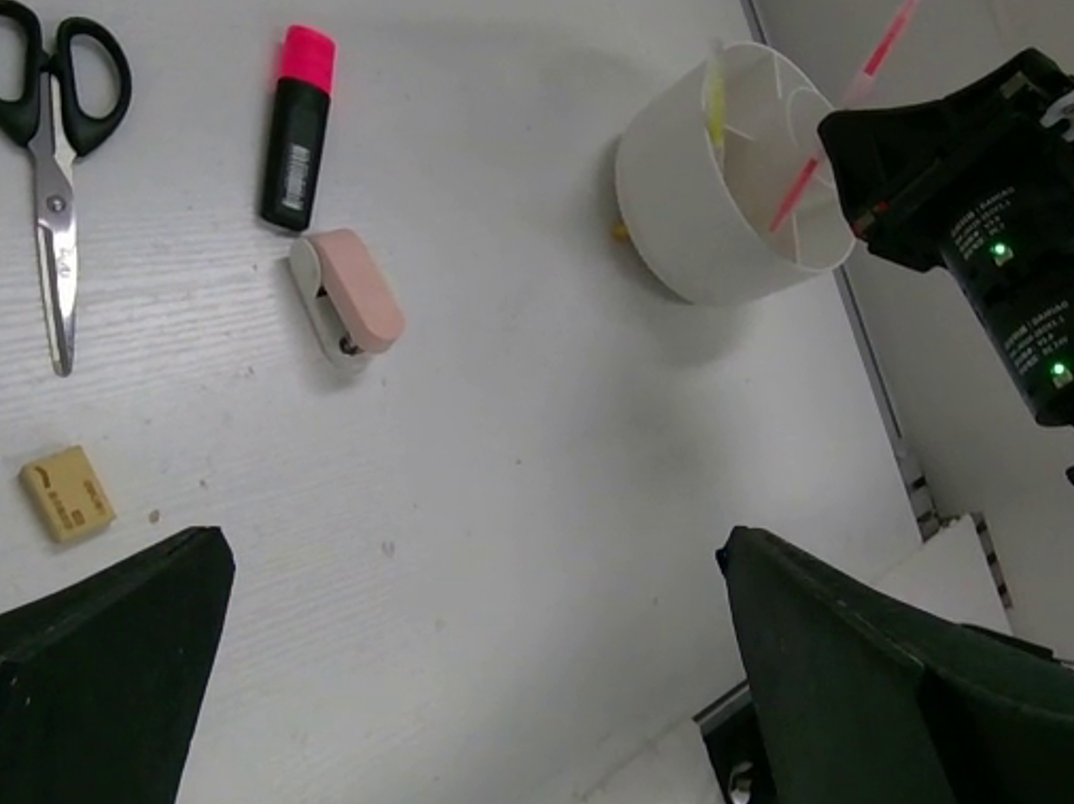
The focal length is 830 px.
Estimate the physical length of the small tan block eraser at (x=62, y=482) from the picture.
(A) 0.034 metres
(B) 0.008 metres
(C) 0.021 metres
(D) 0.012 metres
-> (A) 0.034 metres
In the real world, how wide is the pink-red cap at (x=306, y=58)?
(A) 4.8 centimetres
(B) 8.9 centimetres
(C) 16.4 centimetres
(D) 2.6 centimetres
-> (D) 2.6 centimetres
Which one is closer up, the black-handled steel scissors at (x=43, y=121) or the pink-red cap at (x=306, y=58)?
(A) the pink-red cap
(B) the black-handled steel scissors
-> (B) the black-handled steel scissors
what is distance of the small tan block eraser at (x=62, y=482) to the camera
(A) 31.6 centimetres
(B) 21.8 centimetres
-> (A) 31.6 centimetres
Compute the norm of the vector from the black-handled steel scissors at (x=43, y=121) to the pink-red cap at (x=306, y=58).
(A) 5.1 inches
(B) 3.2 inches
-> (A) 5.1 inches
